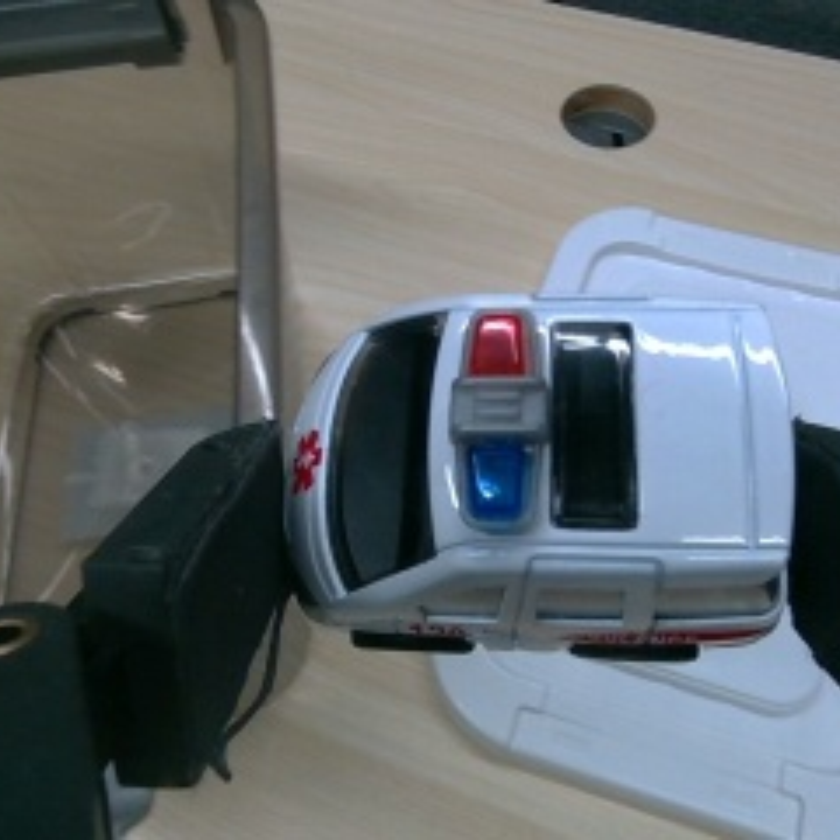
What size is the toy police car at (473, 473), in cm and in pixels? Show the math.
Real span ~ 5.6 cm
Edge pixels: (292, 468), (793, 482)
Span in pixels = sqrt((793 - 292)**2 + (482 - 468)**2) = 501 px
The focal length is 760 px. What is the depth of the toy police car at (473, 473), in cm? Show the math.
Depth = focal length * real span / span in pixels = 760 * 5.6 / 501 = 8.5 cm
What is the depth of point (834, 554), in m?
0.082
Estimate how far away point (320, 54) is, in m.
0.430
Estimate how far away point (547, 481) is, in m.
0.080
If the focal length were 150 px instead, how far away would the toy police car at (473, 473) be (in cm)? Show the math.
Depth = focal length * real span / span in pixels = 150 * 5.6 / 501 = 1.7 cm
